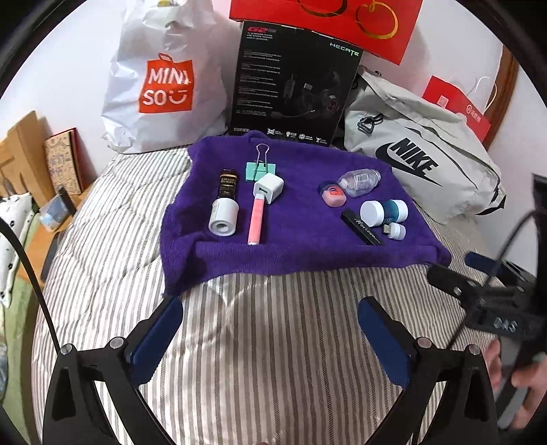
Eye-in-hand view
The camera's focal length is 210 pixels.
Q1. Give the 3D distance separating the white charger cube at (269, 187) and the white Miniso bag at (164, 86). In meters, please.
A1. 0.211

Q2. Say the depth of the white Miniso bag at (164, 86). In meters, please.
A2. 0.206

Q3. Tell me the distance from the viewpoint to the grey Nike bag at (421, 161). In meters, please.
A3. 0.291

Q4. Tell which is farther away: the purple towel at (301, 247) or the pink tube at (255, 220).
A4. pink tube

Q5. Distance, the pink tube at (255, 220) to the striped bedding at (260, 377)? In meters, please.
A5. 0.153

